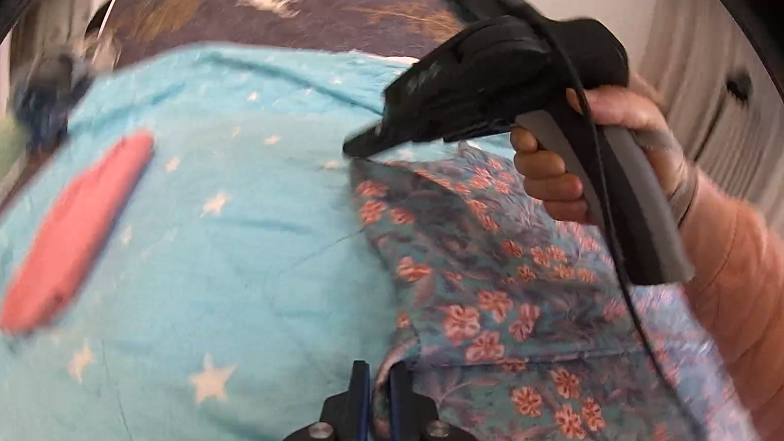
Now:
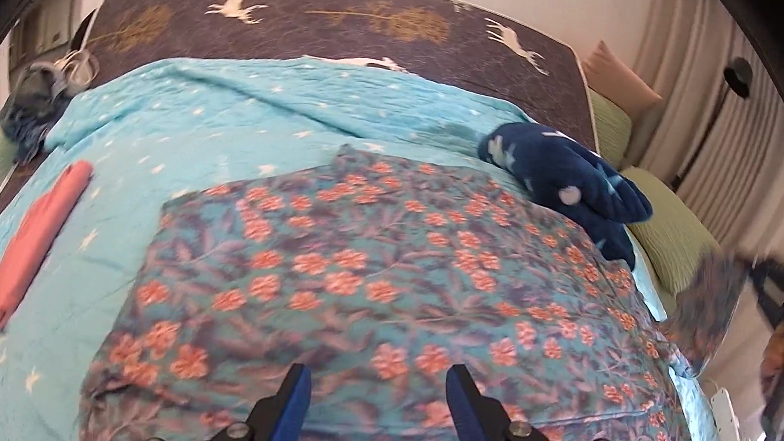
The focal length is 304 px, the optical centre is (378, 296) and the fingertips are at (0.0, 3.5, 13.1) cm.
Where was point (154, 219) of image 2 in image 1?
[318, 184]
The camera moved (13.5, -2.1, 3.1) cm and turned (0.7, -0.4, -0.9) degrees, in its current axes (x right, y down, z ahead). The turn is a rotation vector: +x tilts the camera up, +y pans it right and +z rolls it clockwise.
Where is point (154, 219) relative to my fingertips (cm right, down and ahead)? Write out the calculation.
In image 1: (318, 184)
Lens distortion: too large to triangulate
Estimated depth ~ 19.5 cm
Right of the camera ~ -18.5 cm
Down from the camera ~ -6.5 cm
From the fingertips = (right, down, depth) - fingertips = (-18.5, -6.5, 19.5) - (0.0, 3.5, 13.1) = (-18.5, -10.0, 6.4) cm
If I closed now, would that point be between the fingertips? no
